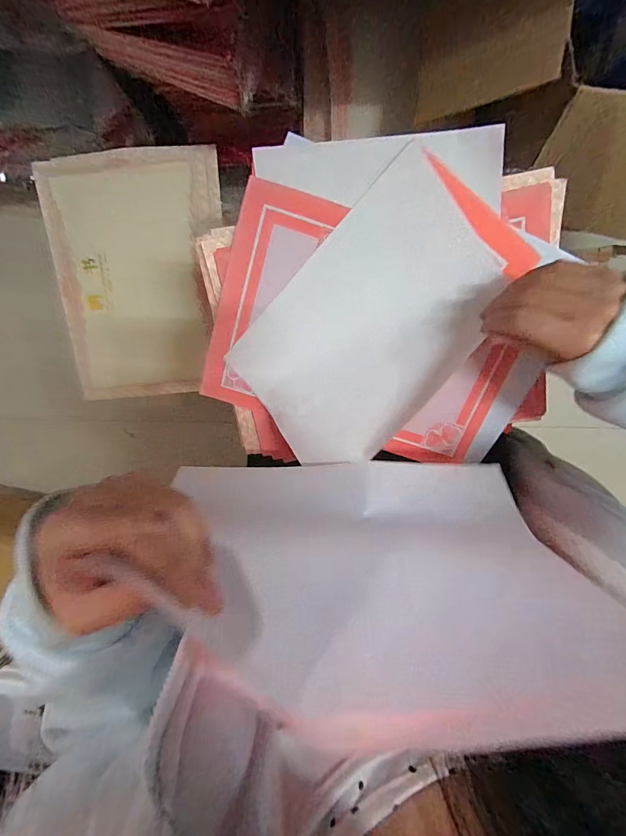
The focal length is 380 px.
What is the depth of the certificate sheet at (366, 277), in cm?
34.1
